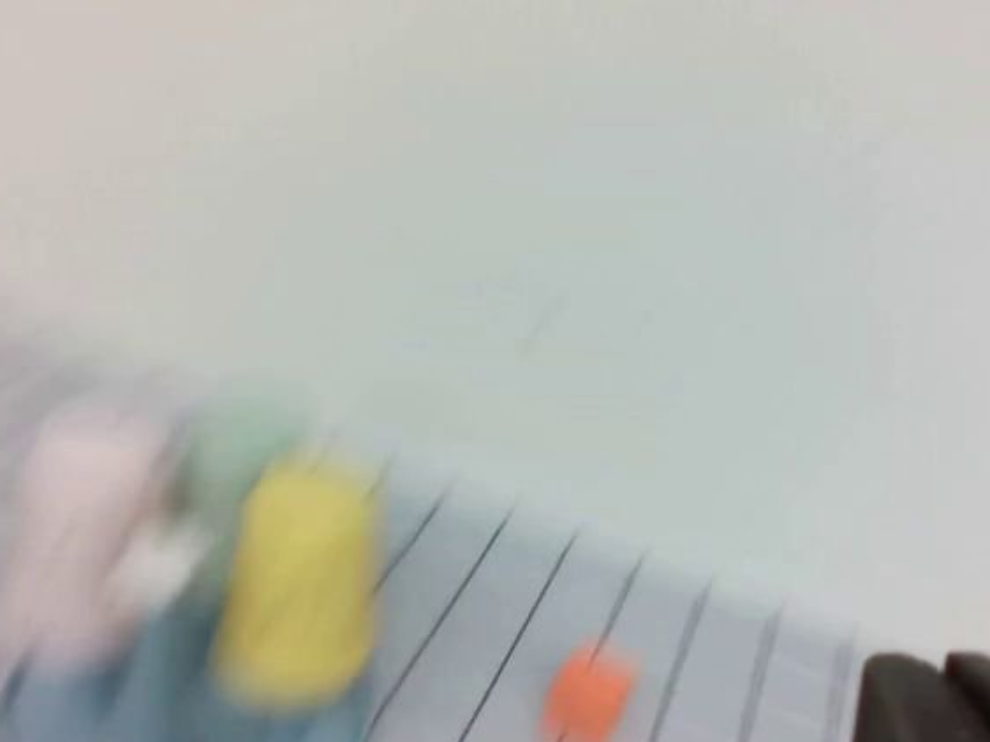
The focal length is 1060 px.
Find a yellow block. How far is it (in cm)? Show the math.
Position in the image: (296, 624)
Edge pixels: (233, 574), (371, 604)
Size in pixels = √((371 − 233)² + (604 − 574)²) = 141 px
Real size ≈ 5.8 cm
Distance = focal length × real size ÷ size in pixels = 1060 × 5.8 ÷ 141 = 43.6 cm
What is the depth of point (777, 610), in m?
0.644
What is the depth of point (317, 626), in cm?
42.4
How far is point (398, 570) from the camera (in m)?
0.611
